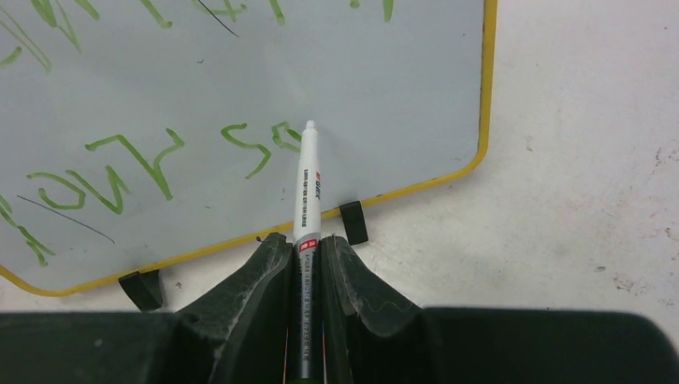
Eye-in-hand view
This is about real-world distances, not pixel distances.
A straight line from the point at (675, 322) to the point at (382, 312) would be 24.7 centimetres long.
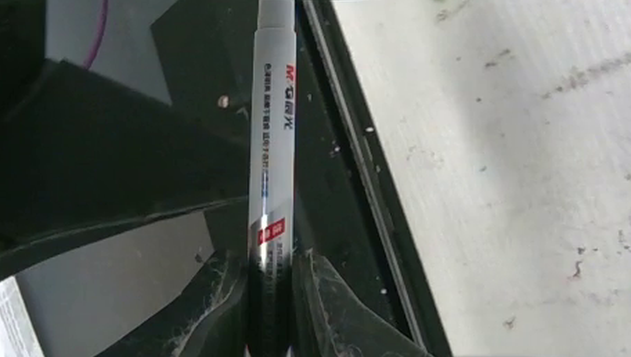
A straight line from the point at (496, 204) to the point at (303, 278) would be 20.7 centimetres long.
